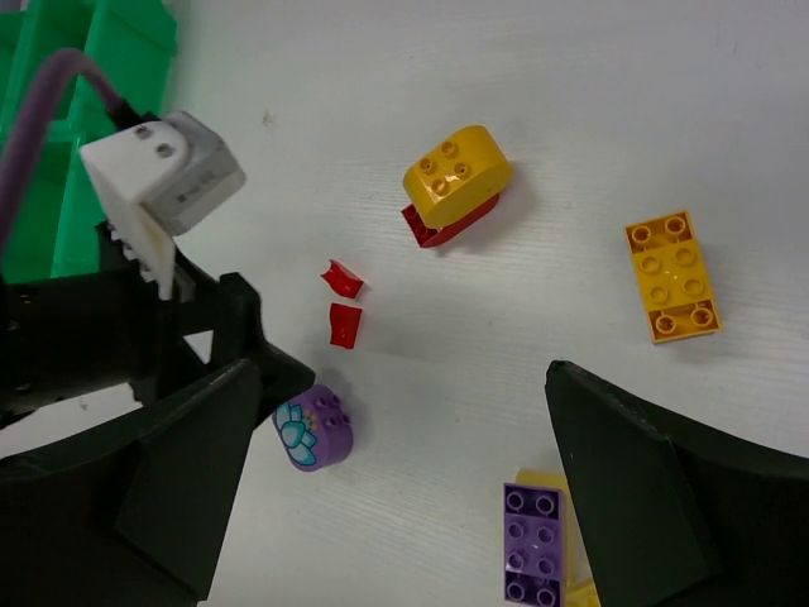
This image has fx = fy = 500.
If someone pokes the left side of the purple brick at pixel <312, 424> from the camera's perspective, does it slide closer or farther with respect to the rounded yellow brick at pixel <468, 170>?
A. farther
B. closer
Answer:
B.
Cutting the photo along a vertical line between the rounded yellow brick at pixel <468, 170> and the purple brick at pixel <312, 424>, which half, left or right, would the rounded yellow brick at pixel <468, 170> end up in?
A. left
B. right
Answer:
B.
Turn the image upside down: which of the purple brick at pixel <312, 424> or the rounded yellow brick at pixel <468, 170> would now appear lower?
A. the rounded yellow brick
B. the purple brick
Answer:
A.
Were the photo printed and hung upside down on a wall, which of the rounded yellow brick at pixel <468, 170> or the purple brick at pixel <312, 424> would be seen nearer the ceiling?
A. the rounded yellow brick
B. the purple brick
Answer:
B.
